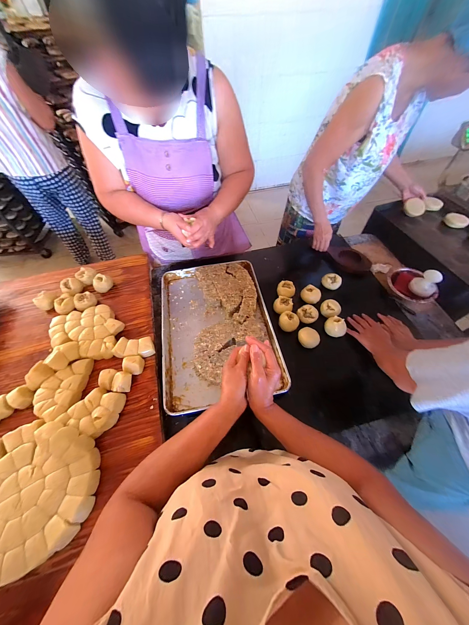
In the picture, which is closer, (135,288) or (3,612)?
(3,612)

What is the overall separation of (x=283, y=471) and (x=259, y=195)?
245.8cm

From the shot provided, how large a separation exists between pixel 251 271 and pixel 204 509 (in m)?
0.86

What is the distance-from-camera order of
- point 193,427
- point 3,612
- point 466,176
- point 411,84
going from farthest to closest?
point 466,176 > point 411,84 > point 3,612 > point 193,427

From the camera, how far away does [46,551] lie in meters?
0.48

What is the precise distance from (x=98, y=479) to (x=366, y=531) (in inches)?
25.53

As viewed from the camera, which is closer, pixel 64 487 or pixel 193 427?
pixel 193 427

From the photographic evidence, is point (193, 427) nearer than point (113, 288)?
Yes

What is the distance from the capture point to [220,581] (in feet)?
0.61

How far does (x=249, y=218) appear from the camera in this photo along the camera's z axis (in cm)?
242.9

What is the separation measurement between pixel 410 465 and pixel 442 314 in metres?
0.63

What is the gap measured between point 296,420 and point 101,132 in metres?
0.86

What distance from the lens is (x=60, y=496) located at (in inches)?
20.62

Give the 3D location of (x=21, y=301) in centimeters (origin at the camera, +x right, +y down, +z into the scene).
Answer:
(-88.6, -4.5, 89.6)

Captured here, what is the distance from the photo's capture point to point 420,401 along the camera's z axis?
0.42 m

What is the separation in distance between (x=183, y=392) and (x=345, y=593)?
605 mm

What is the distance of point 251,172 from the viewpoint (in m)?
0.78

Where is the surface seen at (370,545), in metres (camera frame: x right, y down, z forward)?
(0.123, 0.211, 0.195)

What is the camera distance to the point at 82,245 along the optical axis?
1.86 meters

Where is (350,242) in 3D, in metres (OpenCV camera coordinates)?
(0.613, -0.371, 1.142)

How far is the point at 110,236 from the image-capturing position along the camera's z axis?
2.26 m

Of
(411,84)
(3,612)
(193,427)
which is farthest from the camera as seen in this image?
(411,84)

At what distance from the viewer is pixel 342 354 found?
30.20 inches
